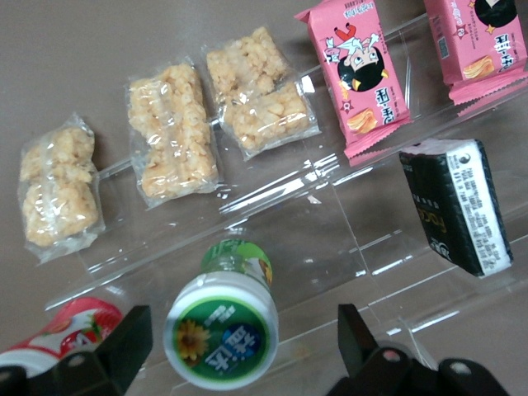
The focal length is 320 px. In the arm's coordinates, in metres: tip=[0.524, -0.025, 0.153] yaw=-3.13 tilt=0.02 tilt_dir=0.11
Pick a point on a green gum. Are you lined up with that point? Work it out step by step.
Green gum: at (220, 334)
Spot straight below the gripper: (247, 307)
Error right in the picture ≈ -0.012 m
Error up in the picture ≈ -0.009 m
Picture right, in the arm's axes = (cos(yaw), sin(yaw)) = (cos(-3.13), sin(-3.13)) = (-1.000, -0.012)
Picture up, in the arm's axes = (-sin(yaw), cos(yaw)) = (0.012, -1.000)
Move = error right × picture right + error up × picture up = -0.012 × (-1.000, -0.012) + (-0.009) × (0.012, -1.000) = (0.012, 0.009) m
New position = tip + move = (0.524, -0.025) + (0.012, 0.009) = (0.536, -0.016) m
Distance to move = √(0.012² + 0.009²) = 0.015 m
Lined up (within 0.02 m)? 0.015 < 0.02, so yes
